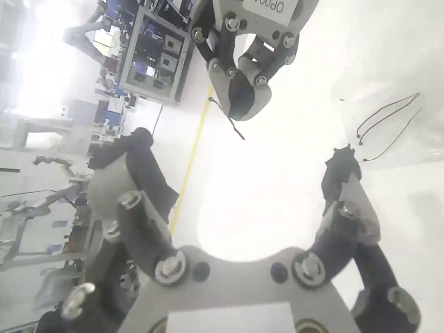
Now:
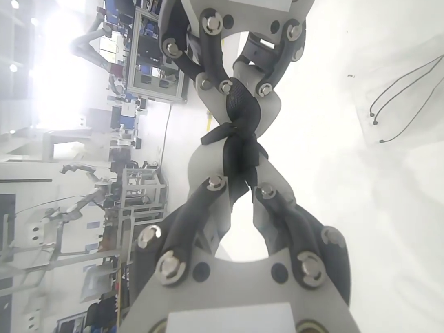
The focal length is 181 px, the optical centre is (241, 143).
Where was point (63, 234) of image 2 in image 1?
[25, 231]
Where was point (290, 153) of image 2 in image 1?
[282, 164]
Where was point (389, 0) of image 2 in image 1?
[379, 41]
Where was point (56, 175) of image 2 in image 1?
[25, 166]
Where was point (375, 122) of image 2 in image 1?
[360, 143]
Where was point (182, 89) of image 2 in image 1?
[176, 90]
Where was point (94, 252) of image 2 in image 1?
[57, 254]
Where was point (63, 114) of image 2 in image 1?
[44, 102]
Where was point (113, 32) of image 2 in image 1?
[112, 26]
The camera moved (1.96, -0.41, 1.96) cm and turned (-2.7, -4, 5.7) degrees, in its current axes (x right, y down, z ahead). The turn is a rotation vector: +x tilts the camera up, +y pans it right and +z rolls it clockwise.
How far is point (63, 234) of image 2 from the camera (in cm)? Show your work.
Same point in image 1: (25, 231)
Lens distortion: small
Without the rotation = (25, 231) rotated by (2.7, 4, -5.7) degrees = (66, 233)
Shift in x = 66 - 63 = 3 px, too small to triangulate
Depth by eye ≈ 347.1 cm
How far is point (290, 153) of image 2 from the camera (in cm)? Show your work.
Same point in image 1: (282, 164)
Lens distortion: small
Without the rotation = (282, 164) rotated by (2.7, 4, -5.7) degrees = (297, 151)
Shift in x = 297 - 290 = 7 px, too small to triangulate
Depth by eye ≈ 37.3 cm
